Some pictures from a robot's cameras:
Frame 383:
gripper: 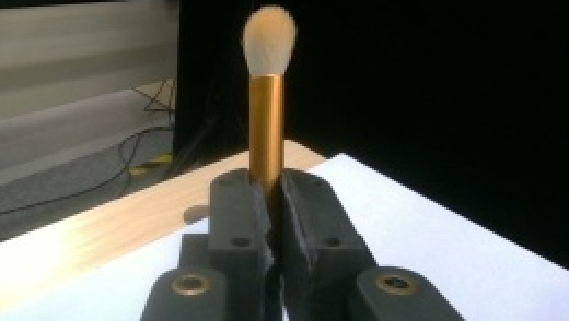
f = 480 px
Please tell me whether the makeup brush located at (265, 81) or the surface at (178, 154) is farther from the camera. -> The surface at (178, 154).
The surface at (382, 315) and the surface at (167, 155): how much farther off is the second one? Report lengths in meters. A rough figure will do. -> 1.82 m.
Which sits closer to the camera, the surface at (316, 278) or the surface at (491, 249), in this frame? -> The surface at (316, 278).
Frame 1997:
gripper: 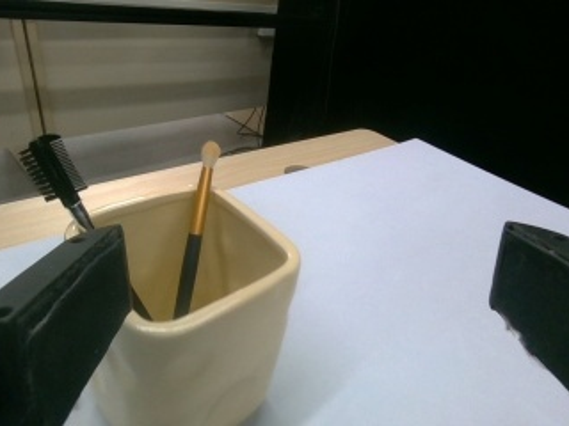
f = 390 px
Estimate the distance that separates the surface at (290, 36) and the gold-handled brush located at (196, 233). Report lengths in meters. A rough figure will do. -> 1.27 m.
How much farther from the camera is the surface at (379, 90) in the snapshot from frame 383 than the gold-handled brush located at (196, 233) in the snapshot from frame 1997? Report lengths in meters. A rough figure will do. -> 1.04 m.
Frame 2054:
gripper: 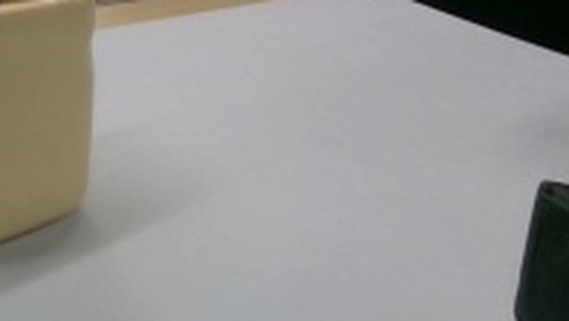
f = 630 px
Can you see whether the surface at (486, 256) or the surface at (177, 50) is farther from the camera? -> The surface at (177, 50).
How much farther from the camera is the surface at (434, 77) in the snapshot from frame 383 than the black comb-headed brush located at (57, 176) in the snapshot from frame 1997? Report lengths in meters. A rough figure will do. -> 0.99 m.
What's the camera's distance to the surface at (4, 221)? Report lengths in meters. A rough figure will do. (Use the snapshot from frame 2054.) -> 0.25 m.
